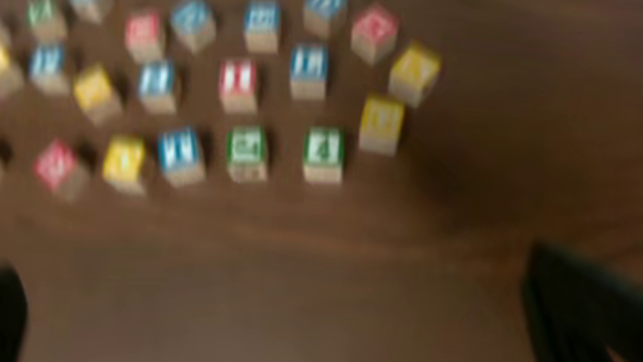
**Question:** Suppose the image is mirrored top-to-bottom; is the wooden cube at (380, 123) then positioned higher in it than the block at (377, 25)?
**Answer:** yes

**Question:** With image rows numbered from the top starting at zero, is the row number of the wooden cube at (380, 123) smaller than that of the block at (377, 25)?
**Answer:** no

